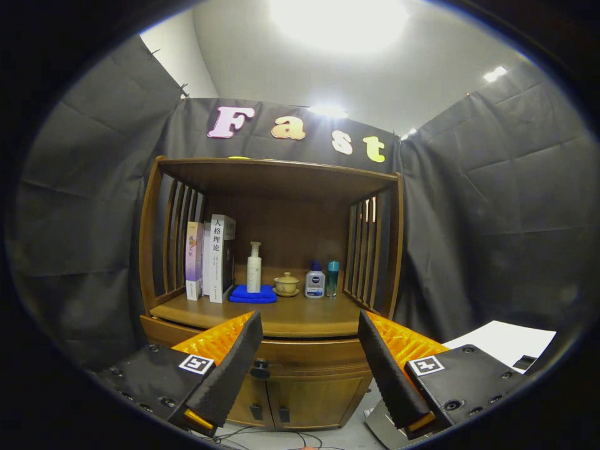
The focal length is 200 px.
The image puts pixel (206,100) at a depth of 113.0 cm.
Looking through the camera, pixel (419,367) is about 5.2 cm away.
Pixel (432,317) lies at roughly 80.6 cm from the camera.
